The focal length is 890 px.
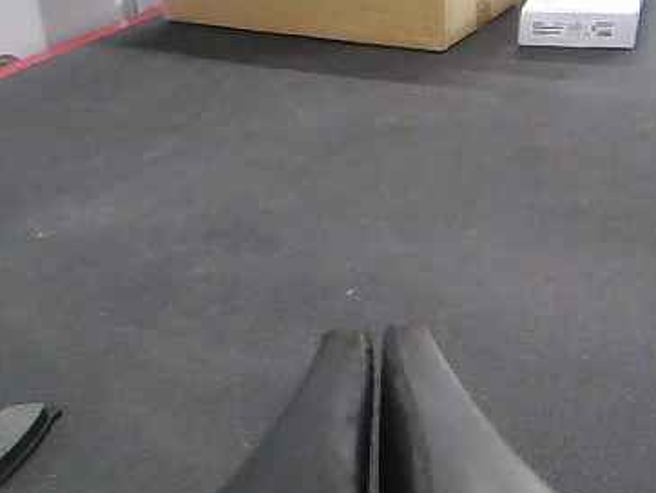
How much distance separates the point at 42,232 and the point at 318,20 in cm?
55.0

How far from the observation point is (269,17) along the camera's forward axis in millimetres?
1207

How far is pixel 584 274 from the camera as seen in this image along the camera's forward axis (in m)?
0.628

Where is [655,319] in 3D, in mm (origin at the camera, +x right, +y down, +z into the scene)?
(211, 47, 575)

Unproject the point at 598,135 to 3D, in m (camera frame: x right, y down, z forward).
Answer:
(0.259, -0.106, 0.839)

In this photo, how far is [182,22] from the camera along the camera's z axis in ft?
4.294

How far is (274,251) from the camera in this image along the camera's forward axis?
0.692m

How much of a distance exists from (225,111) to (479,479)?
90.7cm

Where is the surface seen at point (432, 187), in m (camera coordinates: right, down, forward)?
(0.090, -0.051, 0.766)

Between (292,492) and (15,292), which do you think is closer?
(292,492)

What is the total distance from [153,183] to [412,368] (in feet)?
2.404

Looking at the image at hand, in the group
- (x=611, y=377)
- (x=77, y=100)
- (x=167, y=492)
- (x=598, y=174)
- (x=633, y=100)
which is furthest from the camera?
(x=77, y=100)

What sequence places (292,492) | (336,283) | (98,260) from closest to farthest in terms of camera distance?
(292,492) < (336,283) < (98,260)

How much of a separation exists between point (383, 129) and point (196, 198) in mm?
214

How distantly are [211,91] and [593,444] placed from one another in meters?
0.679

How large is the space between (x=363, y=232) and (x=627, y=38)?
53.3 centimetres

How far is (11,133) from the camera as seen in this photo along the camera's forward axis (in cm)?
96.4

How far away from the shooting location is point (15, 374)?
0.585 metres

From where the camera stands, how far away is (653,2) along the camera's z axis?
3.987 ft

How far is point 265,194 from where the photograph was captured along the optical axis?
2.566 feet

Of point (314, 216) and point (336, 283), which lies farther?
point (314, 216)

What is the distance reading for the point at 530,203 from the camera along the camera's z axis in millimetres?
726

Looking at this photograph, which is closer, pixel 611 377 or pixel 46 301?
pixel 611 377
